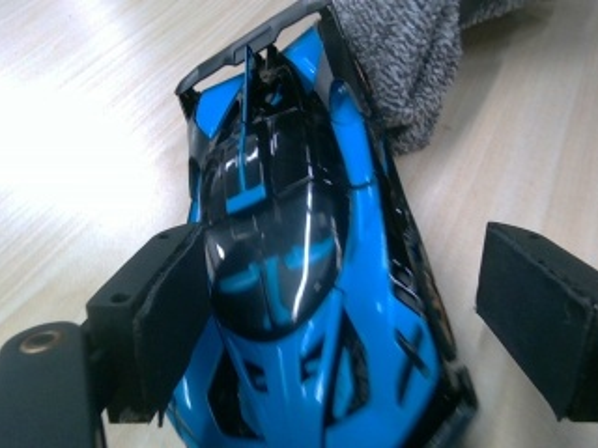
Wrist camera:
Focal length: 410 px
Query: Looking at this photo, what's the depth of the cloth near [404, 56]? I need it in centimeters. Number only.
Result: 13.7
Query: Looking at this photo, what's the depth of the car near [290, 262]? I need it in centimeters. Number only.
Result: 8.8
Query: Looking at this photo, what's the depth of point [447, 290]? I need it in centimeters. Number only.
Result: 12.3
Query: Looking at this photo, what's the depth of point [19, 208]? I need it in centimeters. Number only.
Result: 18.3
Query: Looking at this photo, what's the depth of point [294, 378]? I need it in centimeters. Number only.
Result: 8.1
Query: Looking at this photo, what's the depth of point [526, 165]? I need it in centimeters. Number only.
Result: 14.6
